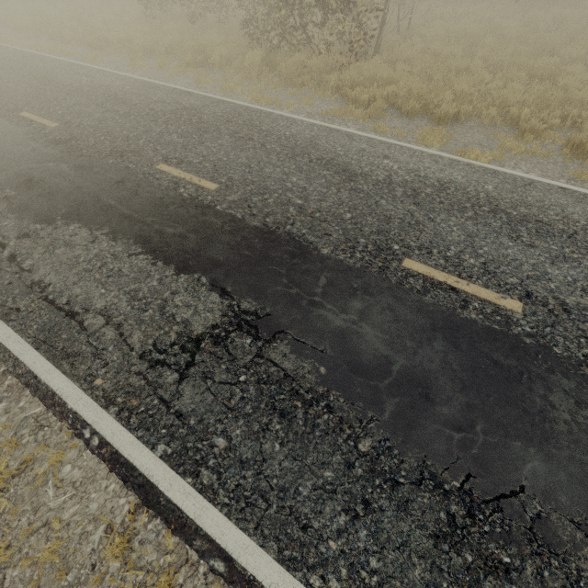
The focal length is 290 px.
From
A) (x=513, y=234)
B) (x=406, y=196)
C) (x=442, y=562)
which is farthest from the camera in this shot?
(x=406, y=196)

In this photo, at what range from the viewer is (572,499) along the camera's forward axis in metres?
2.47

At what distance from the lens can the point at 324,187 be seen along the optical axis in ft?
17.4

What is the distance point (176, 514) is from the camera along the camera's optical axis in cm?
254

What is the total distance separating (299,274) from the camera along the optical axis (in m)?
4.02

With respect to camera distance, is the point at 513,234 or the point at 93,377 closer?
the point at 93,377

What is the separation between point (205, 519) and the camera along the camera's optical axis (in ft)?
8.18

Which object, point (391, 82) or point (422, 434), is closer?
point (422, 434)

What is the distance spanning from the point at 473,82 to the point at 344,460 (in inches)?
397

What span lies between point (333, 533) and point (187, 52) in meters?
14.0

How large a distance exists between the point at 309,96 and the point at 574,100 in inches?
268

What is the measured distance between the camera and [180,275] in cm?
407

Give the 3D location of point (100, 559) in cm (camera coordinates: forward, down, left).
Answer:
(246, 222, 162)

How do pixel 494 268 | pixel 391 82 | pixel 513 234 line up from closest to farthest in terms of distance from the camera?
pixel 494 268 → pixel 513 234 → pixel 391 82

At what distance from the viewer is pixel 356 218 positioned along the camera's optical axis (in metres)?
4.75

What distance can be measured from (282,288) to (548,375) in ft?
10.1

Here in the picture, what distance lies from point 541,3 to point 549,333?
923 inches

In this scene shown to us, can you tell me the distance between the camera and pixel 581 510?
243cm

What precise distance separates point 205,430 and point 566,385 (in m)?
3.71

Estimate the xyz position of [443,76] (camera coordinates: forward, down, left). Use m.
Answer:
(8.98, -6.64, -4.56)

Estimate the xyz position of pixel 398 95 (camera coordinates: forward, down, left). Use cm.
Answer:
(807, -546, -286)

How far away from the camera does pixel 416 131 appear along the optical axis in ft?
23.4

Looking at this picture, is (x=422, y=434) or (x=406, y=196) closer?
(x=422, y=434)
